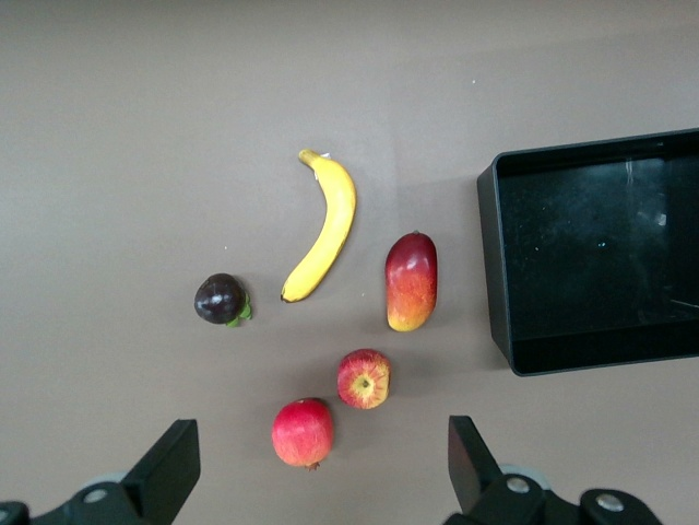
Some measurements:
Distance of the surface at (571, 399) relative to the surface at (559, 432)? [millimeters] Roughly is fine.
48 mm
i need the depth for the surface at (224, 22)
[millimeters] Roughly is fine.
526 mm
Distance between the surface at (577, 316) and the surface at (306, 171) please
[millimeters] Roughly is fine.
398 mm
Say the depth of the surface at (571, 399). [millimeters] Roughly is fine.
563 mm
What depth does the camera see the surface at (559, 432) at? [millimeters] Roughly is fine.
567 mm
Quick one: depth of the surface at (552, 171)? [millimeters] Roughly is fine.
530 mm
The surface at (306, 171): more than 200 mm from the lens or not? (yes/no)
yes
